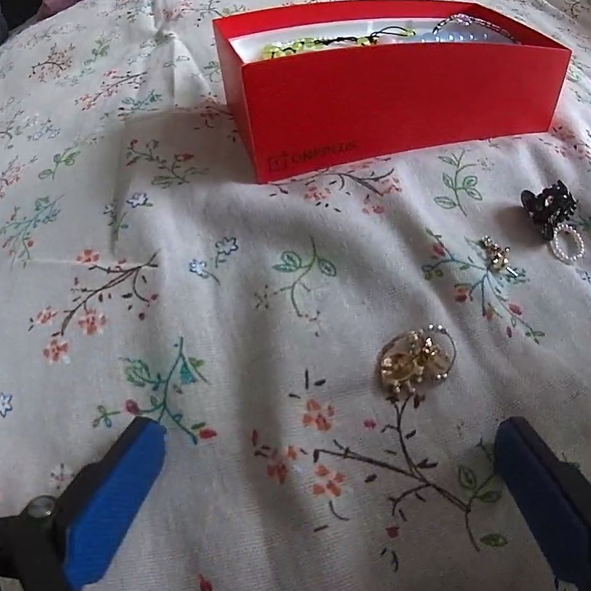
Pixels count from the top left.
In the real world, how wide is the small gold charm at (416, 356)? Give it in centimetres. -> My estimate is 1.8 cm.
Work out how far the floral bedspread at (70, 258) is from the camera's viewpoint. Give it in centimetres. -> 14.1 cm, roughly.
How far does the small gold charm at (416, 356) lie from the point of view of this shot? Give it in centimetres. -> Looks like 12.1 cm.
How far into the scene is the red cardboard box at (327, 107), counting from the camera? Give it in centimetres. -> Somewhere near 14.4 cm.
